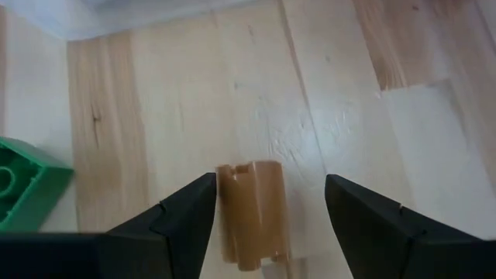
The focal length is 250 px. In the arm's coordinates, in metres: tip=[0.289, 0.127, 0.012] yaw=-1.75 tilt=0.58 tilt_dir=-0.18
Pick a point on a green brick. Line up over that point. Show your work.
Green brick: at (23, 186)
Spot straight below the gripper: (271, 183)
Offset right in the image ≈ -0.114 m
Offset up in the image ≈ -0.001 m
Image right, in the arm's axes = (cos(yaw), sin(yaw)) = (cos(-1.75), sin(-1.75)) = (-0.178, -0.984)
Image up, in the arm's axes = (-sin(yaw), cos(yaw)) = (0.984, -0.178)
Move = offset right × image right + offset up × image up = -0.114 × (-0.178, -0.984) + (-0.001) × (0.984, -0.178) = (0.019, 0.112) m
Target = tip + move = (0.289, 0.127) + (0.019, 0.112) = (0.308, 0.239) m
Distance to move = √(0.019² + 0.112²) = 0.114 m
Lined up already (within 0.02 m)? 0.114 ≥ 0.02, so no
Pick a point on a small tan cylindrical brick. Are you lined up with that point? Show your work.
Small tan cylindrical brick: at (249, 213)
Spot straight below the gripper: (271, 183)
Offset right in the image ≈ -0.010 m
Offset up in the image ≈ -0.013 m
Image right, in the arm's axes = (cos(yaw), sin(yaw)) = (cos(-1.75), sin(-1.75)) = (-0.178, -0.984)
Image up, in the arm's axes = (-sin(yaw), cos(yaw)) = (0.984, -0.178)
Move = offset right × image right + offset up × image up = -0.010 × (-0.178, -0.984) + (-0.013) × (0.984, -0.178) = (-0.011, 0.012) m
Target = tip + move = (0.289, 0.127) + (-0.011, 0.012) = (0.278, 0.139) m
Distance to move = √((-0.011)² + 0.012²) = 0.016 m
Lined up (within 0.02 m)? 0.016 < 0.02, so yes
